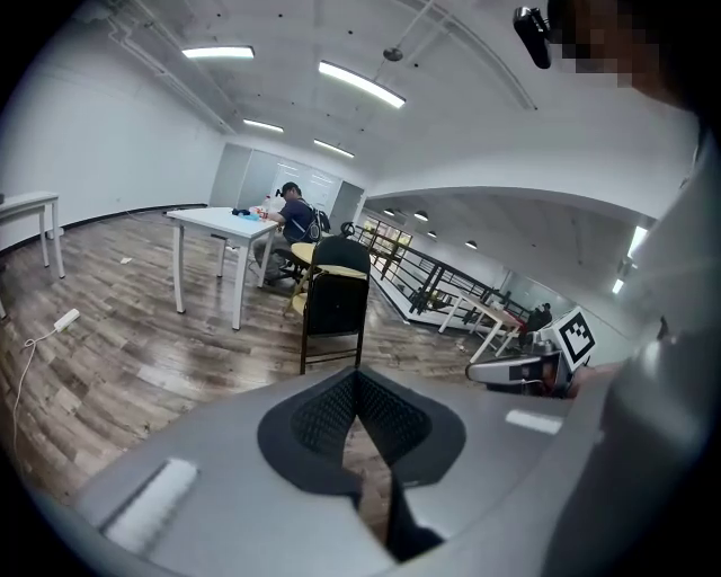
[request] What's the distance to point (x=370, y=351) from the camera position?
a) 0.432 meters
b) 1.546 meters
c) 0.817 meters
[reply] b
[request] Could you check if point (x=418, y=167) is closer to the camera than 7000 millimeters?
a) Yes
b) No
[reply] a
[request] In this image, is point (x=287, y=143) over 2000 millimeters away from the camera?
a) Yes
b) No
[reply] a
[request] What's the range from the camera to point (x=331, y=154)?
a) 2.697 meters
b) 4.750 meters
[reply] b
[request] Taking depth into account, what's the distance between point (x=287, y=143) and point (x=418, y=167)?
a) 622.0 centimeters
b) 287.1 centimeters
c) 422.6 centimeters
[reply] c
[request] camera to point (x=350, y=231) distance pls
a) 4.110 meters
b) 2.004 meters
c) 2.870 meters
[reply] b
